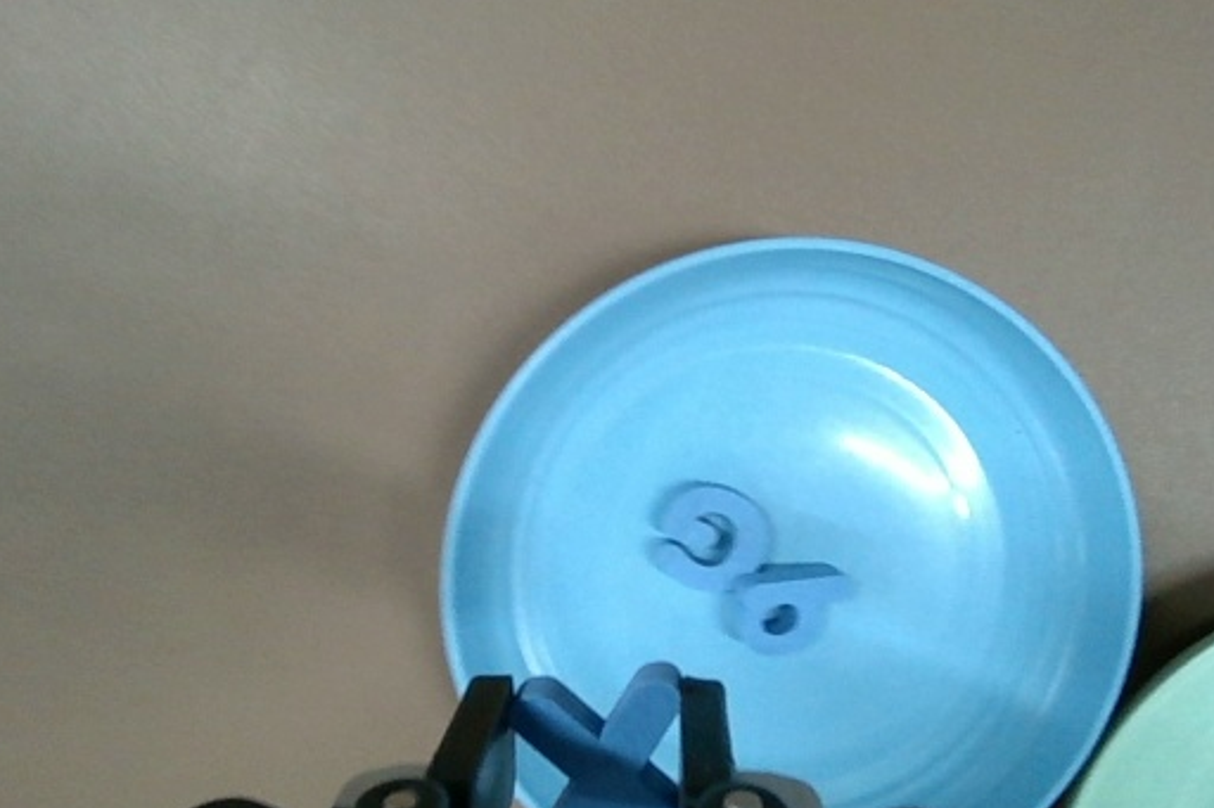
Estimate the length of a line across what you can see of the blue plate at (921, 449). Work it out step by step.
Real span ~ 19.0 cm
Edges: (500, 398), (1133, 643)
Apparent span = sqrt((1133 - 500)**2 + (643 - 398)**2) = 679 px
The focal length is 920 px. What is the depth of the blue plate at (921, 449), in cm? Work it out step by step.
Distance from the camera = focal length * real span / apparent span = 920 * 19.0 / 679 = 25.7 cm
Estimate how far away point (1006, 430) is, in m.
0.268
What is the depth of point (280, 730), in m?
0.284
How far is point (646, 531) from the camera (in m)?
0.276
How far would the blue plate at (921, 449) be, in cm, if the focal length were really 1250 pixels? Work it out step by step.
Distance from the camera = focal length * real span / apparent span = 1250 * 19.0 / 679 = 35.0 cm
